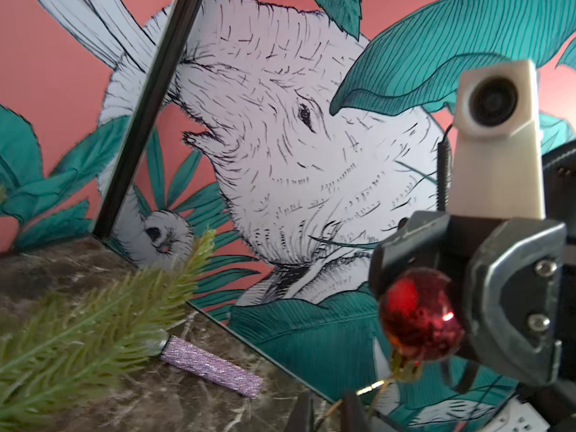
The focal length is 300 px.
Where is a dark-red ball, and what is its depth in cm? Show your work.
Pixel: (424, 331)
Endpoints: (382, 325), (452, 306)
Apparent size = √((452 - 382)² + (325 - 306)²) = 73 px
Physical size ≈ 2.1 cm
Distance from the camera = focal length · physical size / apparent size = 300 · 2.1 / 73 = 8.6 cm
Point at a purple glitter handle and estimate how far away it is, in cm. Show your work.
Pixel: (181, 353)
Endpoints: (165, 346), (259, 390)
Apparent size = √((259 - 165)² + (390 - 346)²) = 104 px
Physical size ≈ 18.4 cm
Distance from the camera = focal length · physical size / apparent size = 300 · 18.4 / 104 = 53.1 cm
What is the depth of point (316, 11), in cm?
58.9
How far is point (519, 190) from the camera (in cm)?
14.6
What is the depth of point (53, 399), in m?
0.103
